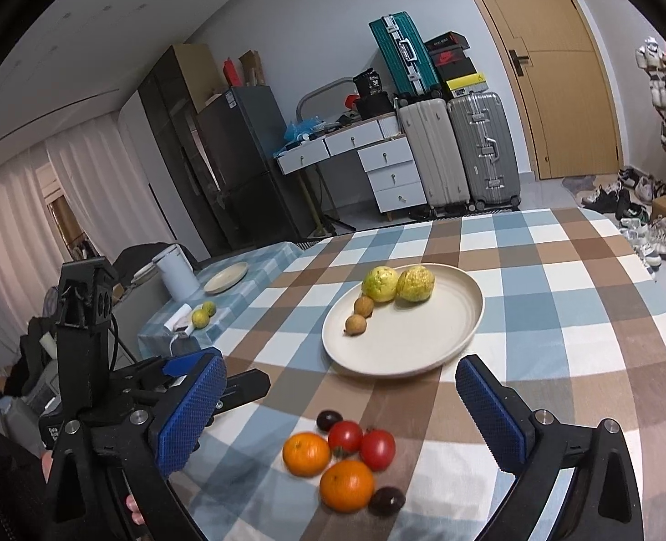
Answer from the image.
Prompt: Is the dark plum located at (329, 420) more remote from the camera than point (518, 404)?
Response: Yep.

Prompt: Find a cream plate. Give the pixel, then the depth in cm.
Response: (419, 339), 31.2 cm

